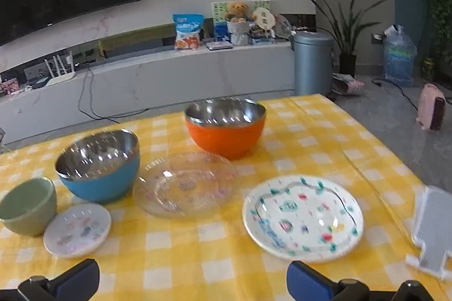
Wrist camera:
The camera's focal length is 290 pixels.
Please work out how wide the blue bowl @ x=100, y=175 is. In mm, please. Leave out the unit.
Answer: 112
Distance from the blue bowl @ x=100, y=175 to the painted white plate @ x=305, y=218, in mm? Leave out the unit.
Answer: 256
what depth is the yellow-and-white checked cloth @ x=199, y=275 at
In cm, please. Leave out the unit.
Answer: 28.4
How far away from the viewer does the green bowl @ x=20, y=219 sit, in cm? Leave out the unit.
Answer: 33.0
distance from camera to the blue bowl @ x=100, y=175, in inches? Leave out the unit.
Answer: 14.1
